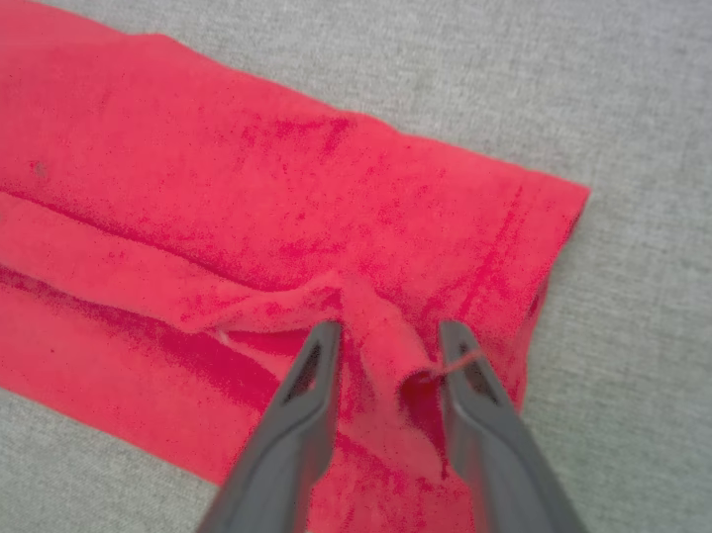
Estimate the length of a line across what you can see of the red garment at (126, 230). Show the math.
Physical size: about 12.6 cm
Edge pixels: (61, 412), (192, 52)
Size in pixels = sqrt((192 - 61)^2 + (412 - 52)^2) = 383 px
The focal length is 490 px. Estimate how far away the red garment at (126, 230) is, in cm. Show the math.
Distance from the camera = focal length * physical size / size in pixels = 490 * 12.6 / 383 = 16.1 cm
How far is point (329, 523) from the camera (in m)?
0.138
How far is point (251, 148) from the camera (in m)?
0.152
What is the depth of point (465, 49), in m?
0.160
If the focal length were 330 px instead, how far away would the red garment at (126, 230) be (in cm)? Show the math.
Distance from the camera = focal length * physical size / size in pixels = 330 * 12.6 / 383 = 10.9 cm
